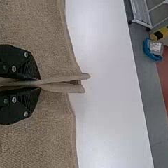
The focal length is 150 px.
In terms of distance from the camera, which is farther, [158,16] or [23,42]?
[158,16]

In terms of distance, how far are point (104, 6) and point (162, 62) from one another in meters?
2.071

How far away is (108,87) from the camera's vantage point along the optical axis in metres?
0.343

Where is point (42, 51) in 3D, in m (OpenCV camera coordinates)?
(-0.061, -0.049, 0.231)

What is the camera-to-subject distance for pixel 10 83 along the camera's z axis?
183mm

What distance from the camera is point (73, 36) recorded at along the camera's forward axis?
0.325 m

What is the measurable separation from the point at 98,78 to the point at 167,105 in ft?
6.425

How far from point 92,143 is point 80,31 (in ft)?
0.776

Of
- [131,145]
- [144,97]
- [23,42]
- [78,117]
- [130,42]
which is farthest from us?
[144,97]

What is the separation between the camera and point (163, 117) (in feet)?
6.022

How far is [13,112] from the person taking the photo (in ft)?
0.476

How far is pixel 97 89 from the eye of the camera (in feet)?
1.063

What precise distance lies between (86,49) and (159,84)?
1906 millimetres

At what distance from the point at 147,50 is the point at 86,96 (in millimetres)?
1853

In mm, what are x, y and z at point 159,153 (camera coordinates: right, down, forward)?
(839, 769, 1626)

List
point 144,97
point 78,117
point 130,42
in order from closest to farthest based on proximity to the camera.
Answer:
point 78,117, point 130,42, point 144,97

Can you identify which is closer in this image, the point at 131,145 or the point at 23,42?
the point at 23,42

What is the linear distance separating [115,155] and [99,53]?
0.733 ft

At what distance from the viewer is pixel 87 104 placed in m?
0.302

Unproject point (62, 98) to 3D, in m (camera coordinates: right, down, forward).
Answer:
(-0.038, 0.025, 0.268)

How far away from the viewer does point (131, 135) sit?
0.345 m

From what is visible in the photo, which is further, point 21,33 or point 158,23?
point 158,23

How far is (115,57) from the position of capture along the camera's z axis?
1.247 feet
